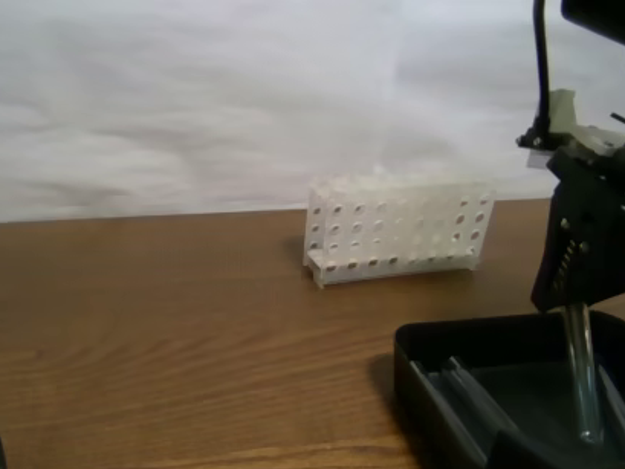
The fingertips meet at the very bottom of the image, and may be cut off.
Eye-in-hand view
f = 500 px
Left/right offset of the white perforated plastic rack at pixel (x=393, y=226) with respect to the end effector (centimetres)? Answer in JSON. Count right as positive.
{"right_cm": 13.3}
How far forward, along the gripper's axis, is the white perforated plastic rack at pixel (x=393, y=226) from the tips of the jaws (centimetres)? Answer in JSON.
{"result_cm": 37.7}
